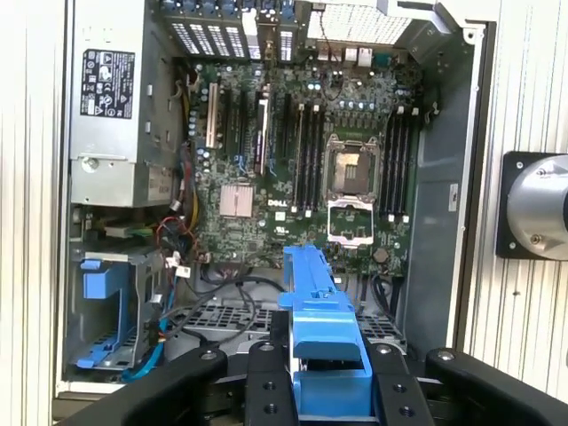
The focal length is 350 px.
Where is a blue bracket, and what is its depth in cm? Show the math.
Location: (326, 335)
Edge pixels: (292, 337), (358, 326)
Apparent size = sqrt((358 - 292)**2 + (337 - 326)**2) = 67 px
Actual size ~ 2.1 cm
Depth = focal length * actual size / apparent size = 350 * 2.1 / 67 = 11.0 cm
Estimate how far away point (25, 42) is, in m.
0.497
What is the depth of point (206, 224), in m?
0.502
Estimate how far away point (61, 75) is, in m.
0.338
